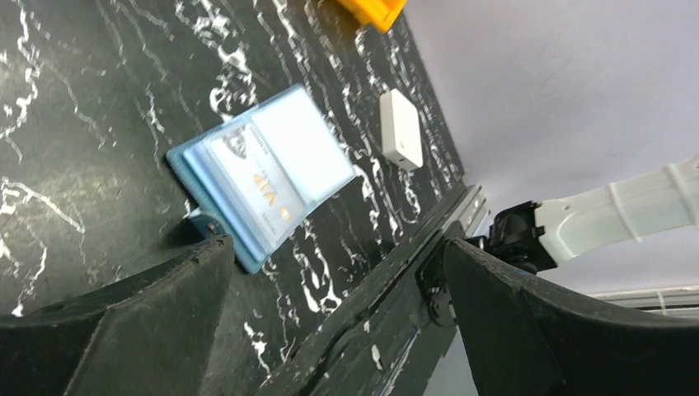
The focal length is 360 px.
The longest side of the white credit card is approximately 87 mm.
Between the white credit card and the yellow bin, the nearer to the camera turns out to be the white credit card.
